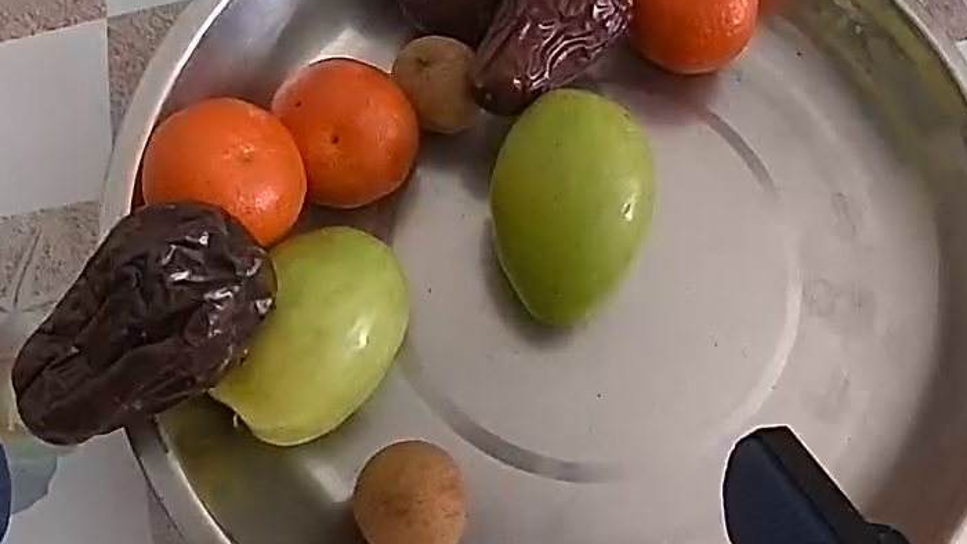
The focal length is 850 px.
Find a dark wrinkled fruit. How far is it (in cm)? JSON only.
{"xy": [169, 304], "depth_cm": 14.2}
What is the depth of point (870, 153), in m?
0.211
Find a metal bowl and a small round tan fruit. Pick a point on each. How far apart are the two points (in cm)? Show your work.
Metal bowl: pixel (836, 274), depth ≈ 20.3 cm
Small round tan fruit: pixel (406, 504), depth ≈ 16.3 cm
Offset in the image plane ≈ 12.6 cm
Depth offset = 20.3 - 16.3 = 4.0 cm
Distance = sqrt(offset in the image plane^2 + depth offset^2) = sqrt(12.6^2 + 4.0^2) = 13.2 cm
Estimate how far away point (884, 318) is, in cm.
19.4
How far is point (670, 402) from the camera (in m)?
0.193
